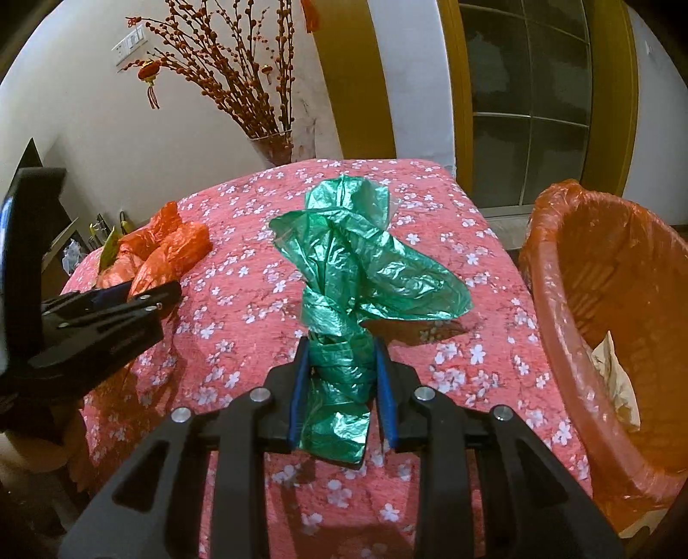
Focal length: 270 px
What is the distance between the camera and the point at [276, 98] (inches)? About 16 inches.
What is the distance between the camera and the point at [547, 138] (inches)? About 34 inches.
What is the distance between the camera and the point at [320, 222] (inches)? About 5 inches.
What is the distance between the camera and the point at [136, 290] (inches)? About 7 inches.
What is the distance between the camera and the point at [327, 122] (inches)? About 27 inches.
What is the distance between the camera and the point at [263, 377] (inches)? About 5 inches.
